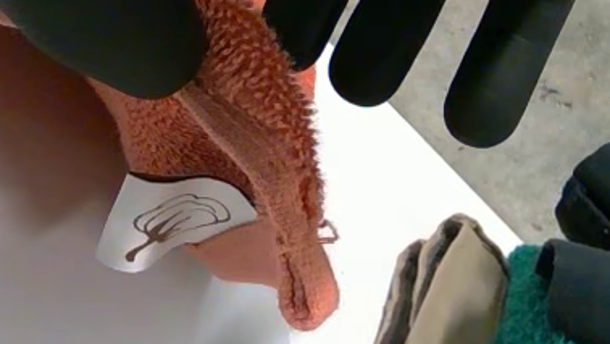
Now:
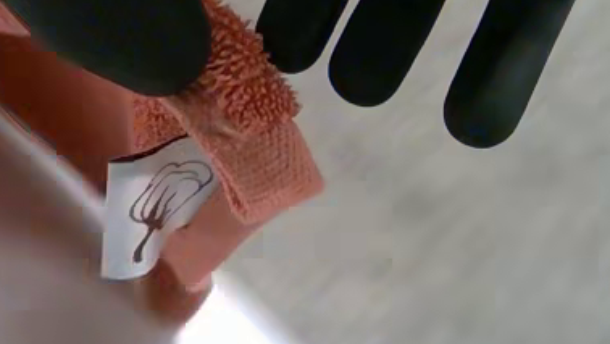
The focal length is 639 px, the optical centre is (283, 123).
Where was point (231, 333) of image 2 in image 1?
[404, 142]
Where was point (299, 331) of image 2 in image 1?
[462, 152]
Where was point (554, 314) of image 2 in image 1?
out of view
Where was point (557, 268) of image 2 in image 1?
out of view
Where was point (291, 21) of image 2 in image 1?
on the gripper
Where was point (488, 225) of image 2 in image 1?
out of view
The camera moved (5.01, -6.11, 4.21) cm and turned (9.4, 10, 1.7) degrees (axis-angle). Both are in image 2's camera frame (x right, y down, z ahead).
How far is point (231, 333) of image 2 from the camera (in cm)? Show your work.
In image 1: (404, 142)
Lens distortion: small
Corrected for the turn = (404, 142) rotated by (-9.4, -10, -1.7) degrees = (294, 245)
Disparity in y = 245 - 333 = -88 px
Pixels from centre = 245 - 123 = 122 px
Depth = (focal length * move down - pixels from centre * move ahead) / disparity = (639 * (-6.11) - 122 * 4.21) / (-88) = (-3904.29 - 513.62) / (-88) = -4417.91 / (-88) = 50.2 cm
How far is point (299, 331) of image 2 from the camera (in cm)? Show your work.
In image 1: (462, 152)
Lens distortion: small
Corrected for the turn = (462, 152) rotated by (-9.4, -10, -1.7) degrees = (351, 253)
Disparity in y = 253 - 331 = -78 px
Pixels from centre = 253 - 123 = 130 px
Depth = (focal length * move down - pixels from centre * move ahead) / disparity = (639 * (-6.11) - 130 * 4.21) / (-78) = (-3904.29 - 547.3) / (-78) = -4451.59 / (-78) = 57.1 cm
